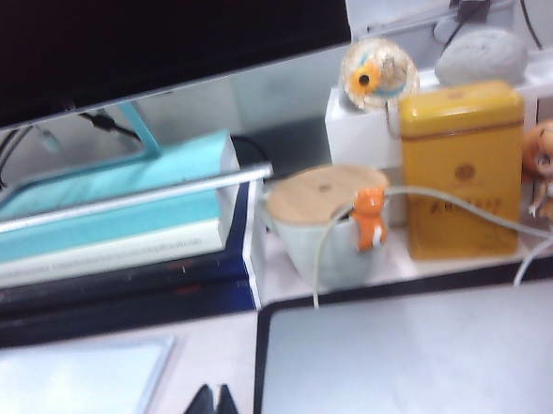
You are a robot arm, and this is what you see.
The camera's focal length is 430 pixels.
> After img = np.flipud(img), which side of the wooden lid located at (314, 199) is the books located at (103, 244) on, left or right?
left
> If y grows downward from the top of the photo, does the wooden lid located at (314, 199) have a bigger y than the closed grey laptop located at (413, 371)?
no
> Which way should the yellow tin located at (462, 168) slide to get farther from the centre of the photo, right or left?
right
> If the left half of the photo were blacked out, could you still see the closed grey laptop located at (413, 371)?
yes
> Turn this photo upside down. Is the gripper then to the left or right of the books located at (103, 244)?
left
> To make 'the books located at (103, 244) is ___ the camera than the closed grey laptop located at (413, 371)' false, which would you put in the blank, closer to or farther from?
closer to
